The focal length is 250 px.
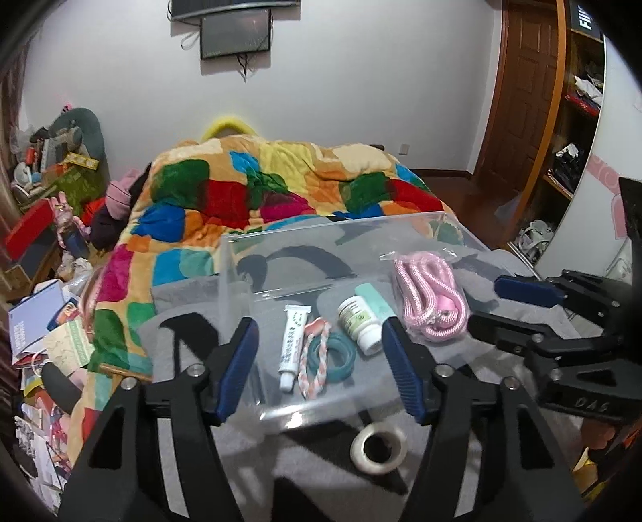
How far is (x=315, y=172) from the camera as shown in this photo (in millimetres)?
730

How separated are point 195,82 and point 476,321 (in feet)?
5.355

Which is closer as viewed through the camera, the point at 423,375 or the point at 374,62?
the point at 423,375

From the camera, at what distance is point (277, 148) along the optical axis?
709 millimetres

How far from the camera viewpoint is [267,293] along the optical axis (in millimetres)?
257

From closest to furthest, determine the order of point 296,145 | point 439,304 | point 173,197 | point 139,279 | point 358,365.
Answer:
point 358,365
point 439,304
point 139,279
point 173,197
point 296,145

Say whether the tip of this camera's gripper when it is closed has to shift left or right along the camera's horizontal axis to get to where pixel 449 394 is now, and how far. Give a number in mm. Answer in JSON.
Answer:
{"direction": "right", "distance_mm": 40}

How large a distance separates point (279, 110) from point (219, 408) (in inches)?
64.14

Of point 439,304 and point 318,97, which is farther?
point 318,97

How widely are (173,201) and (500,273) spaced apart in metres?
0.624

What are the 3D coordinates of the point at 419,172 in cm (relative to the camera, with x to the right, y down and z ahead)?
(86.8, -76.7, 197.3)

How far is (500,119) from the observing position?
1472 mm

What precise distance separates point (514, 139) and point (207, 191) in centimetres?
224.0

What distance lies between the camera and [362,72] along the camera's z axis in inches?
50.12

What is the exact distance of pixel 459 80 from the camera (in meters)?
1.397

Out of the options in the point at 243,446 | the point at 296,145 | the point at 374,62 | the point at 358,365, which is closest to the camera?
the point at 243,446

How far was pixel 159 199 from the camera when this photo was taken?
0.493 meters

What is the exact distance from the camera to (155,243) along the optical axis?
1.439 feet

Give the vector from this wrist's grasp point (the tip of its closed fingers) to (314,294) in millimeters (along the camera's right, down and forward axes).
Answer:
(-7, 2, 130)

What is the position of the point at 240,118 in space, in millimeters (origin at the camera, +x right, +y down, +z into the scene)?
(-503, -874, 1295)

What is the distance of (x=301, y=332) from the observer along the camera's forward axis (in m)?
0.208

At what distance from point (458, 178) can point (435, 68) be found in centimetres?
114.9

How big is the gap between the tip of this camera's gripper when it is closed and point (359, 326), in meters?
0.078

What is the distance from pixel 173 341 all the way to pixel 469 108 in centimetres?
248.7

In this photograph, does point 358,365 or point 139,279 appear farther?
point 139,279

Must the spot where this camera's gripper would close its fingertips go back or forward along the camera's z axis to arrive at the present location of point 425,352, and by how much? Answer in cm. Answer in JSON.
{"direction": "back", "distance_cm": 4.6}

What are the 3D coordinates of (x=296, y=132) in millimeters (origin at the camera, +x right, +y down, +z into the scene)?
(-162, -843, 1480)
